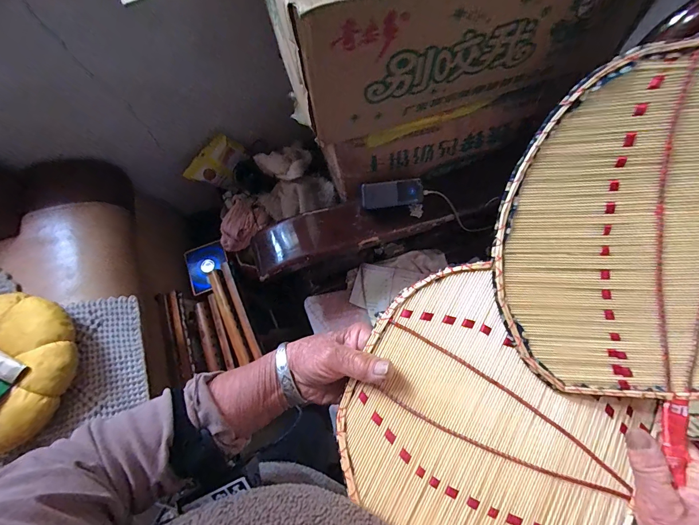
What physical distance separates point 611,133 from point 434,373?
22.8 cm

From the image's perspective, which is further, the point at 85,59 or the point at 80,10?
the point at 85,59

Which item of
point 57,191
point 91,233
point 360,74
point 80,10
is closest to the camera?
point 360,74

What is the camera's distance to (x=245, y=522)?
22.3 centimetres

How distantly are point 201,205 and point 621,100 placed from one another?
1.213m

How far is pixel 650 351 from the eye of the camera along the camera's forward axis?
274 mm

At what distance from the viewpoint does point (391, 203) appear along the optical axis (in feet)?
2.400

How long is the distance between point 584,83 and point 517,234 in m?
0.113

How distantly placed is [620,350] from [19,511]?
0.414m

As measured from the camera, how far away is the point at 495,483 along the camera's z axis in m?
0.268

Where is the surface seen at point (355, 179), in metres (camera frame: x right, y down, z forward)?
(0.013, -0.180, 0.750)

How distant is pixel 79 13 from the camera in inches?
25.24

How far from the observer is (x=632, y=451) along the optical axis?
0.919 feet

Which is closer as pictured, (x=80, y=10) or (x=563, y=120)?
(x=563, y=120)

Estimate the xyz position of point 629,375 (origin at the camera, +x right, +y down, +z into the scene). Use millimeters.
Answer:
(222, 90, 275)

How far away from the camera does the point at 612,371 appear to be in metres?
0.276

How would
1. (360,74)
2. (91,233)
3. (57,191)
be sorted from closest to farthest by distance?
(360,74) → (91,233) → (57,191)

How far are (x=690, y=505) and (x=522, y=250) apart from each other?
21.8 cm

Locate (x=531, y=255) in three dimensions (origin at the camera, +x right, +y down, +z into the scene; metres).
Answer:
(0.145, -0.005, 0.276)

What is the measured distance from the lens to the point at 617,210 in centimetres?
26.8

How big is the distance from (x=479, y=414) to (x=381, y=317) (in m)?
0.110

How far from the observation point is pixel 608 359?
0.276 m

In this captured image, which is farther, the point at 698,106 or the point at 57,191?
the point at 57,191
